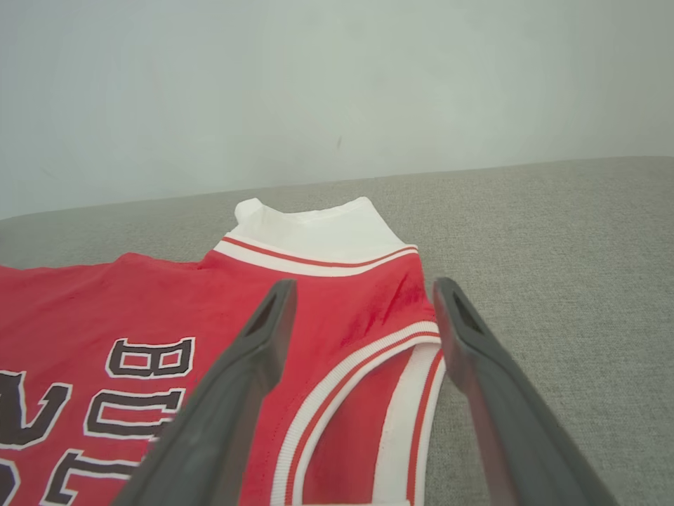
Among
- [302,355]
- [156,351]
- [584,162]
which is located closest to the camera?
[302,355]

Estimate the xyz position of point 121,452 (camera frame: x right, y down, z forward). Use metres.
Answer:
(-0.102, 0.094, 0.172)

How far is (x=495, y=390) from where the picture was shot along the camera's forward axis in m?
0.068

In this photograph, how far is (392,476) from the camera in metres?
0.138

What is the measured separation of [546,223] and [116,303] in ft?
1.046

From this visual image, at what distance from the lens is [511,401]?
0.213ft

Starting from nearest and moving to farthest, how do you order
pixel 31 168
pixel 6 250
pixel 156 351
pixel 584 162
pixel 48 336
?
pixel 156 351 < pixel 48 336 < pixel 584 162 < pixel 6 250 < pixel 31 168

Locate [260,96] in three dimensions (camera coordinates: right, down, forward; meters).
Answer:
(-0.107, -0.223, 0.505)

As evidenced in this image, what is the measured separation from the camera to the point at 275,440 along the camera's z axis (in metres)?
0.156

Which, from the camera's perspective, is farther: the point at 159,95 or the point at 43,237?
the point at 159,95

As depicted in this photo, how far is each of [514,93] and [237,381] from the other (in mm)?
503

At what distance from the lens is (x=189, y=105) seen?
20.97 inches

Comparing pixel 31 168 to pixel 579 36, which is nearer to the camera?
pixel 579 36

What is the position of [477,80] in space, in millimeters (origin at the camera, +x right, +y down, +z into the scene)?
(185, -228, 435)

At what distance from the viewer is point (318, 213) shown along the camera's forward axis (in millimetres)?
313

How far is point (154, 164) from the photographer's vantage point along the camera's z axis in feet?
1.980

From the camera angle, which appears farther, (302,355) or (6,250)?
(6,250)

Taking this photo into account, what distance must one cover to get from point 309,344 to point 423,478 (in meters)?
0.085

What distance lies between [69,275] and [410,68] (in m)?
0.433

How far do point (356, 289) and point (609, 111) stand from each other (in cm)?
46.5

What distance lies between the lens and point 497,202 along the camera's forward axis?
0.285m

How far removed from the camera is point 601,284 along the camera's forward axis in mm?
189

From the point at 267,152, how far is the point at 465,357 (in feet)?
1.729
